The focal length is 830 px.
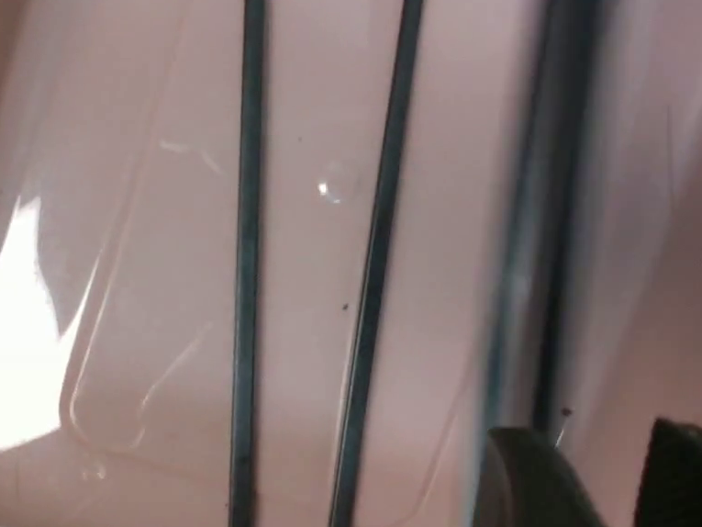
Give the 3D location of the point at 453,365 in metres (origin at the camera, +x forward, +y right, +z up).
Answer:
(0.230, 0.028, -0.028)

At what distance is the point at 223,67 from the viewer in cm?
21.2

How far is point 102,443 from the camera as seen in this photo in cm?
22.1

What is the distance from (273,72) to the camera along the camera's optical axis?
0.214 metres

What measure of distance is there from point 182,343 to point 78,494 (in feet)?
0.165

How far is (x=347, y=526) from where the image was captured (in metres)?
0.231

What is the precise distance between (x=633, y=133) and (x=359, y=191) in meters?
0.075

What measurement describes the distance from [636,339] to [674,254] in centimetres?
2.4

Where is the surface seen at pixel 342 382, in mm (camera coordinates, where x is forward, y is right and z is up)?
(229, -2, -33)

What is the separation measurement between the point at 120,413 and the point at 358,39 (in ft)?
0.386

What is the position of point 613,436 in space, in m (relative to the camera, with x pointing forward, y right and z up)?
(0.227, 0.069, -0.046)

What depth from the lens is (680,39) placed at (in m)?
0.229

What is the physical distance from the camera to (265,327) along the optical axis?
223 mm

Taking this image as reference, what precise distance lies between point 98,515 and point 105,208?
8.4 cm

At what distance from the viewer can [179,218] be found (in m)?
0.216

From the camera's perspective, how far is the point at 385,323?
0.748 ft

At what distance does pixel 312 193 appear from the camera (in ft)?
0.721

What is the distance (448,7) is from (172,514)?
0.505ft
